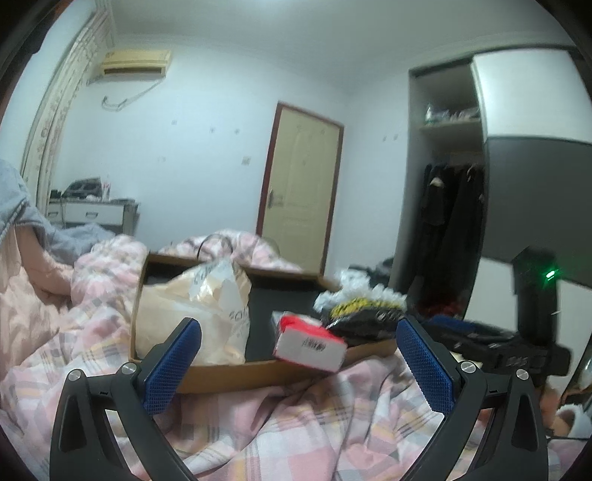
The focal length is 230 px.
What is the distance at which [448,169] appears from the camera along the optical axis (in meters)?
1.140

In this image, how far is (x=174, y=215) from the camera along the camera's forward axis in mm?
1925

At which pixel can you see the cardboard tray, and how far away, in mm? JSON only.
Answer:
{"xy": [258, 372], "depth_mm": 159}

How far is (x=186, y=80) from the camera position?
1702 millimetres

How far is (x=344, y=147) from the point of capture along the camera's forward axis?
264.5 cm

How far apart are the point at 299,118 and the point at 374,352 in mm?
2584

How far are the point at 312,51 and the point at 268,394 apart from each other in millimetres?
2827

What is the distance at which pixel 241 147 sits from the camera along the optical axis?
2125 mm

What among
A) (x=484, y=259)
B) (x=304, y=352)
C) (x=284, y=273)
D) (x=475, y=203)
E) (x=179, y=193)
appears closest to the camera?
(x=304, y=352)

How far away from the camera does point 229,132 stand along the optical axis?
2.038m

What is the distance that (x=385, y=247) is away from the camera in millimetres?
2007

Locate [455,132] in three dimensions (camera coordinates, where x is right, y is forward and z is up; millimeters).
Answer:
(960, 1043, 666)

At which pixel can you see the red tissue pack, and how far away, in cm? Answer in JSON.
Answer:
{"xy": [310, 342], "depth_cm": 15.4}

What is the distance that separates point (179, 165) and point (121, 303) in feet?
6.684

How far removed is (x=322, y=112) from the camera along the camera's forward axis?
8.111ft

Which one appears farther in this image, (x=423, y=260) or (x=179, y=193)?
(x=179, y=193)

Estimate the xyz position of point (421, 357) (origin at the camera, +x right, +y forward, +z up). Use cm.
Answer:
(5.4, 7.9, -5.0)

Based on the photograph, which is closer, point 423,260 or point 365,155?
point 423,260

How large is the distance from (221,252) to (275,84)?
2.346 metres
